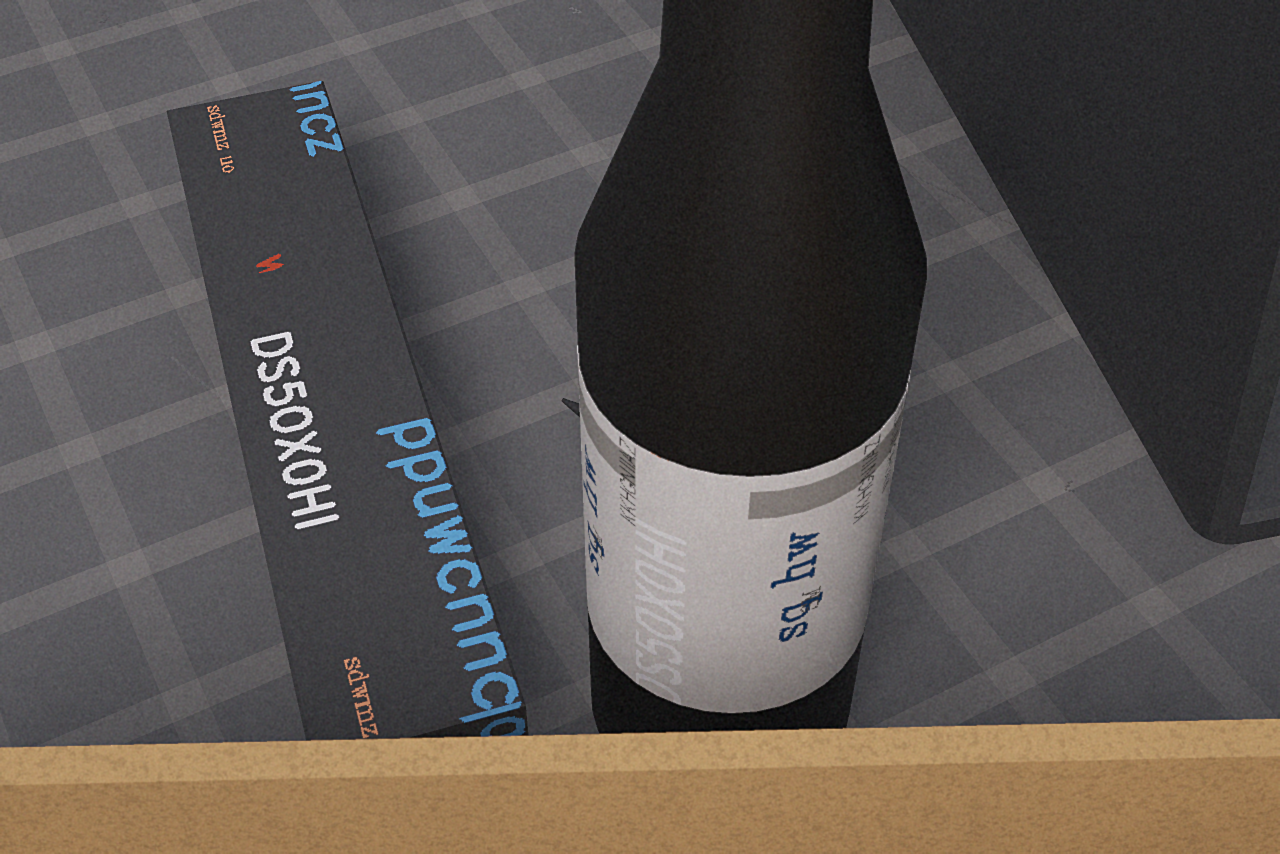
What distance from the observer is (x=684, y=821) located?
0.256 meters

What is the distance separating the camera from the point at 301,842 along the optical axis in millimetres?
258

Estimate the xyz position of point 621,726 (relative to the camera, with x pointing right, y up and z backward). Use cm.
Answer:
(-0.4, -6.5, -36.7)

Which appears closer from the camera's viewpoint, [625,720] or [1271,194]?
[1271,194]

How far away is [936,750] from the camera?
0.247 m

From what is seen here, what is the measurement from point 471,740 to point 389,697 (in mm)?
105

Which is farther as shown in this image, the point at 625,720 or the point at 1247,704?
the point at 1247,704

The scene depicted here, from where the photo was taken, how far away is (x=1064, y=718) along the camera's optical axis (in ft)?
1.275

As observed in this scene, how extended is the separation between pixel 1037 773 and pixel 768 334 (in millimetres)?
77

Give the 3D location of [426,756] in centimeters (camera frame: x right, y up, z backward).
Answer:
(-3.1, -4.8, -24.6)

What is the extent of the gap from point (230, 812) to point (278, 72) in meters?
0.346

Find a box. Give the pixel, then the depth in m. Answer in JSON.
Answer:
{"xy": [338, 434], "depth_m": 0.395}

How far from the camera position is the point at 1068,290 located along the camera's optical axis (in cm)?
46.7

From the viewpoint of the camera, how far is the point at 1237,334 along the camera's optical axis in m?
0.367

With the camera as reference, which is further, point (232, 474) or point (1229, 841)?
point (232, 474)

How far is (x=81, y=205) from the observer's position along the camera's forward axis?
19.83 inches

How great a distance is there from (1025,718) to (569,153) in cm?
22.8

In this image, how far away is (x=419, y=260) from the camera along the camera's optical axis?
0.488 m
